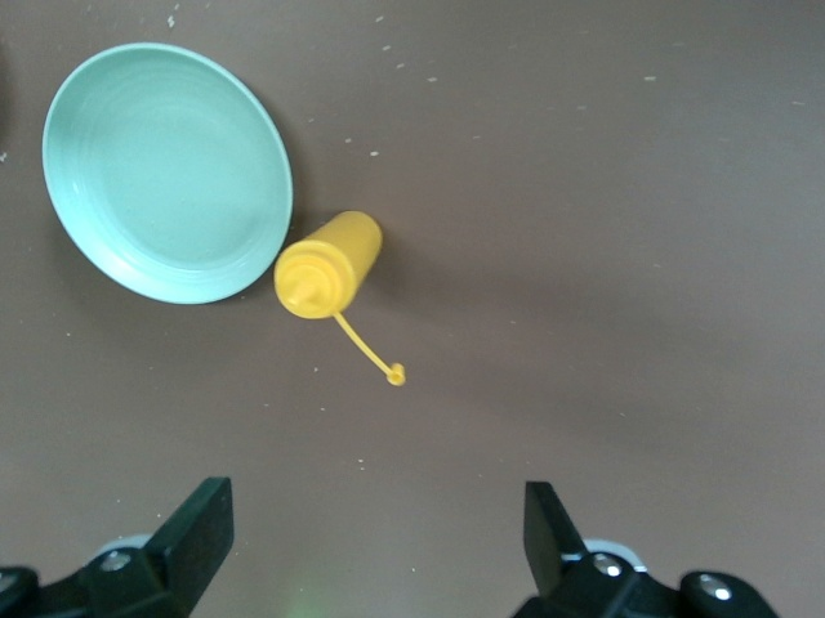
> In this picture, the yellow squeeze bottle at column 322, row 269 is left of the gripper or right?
left
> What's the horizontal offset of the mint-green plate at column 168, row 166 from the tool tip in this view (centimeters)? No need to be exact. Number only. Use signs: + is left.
19
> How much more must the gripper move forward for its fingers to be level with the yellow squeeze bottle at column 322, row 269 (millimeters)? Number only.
123
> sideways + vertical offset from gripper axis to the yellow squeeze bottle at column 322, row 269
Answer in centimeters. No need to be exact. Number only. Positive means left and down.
[4, -7]
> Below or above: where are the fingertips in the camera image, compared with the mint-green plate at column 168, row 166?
below
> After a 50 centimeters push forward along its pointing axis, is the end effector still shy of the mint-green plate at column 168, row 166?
nope
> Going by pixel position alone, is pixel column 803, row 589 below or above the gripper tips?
below
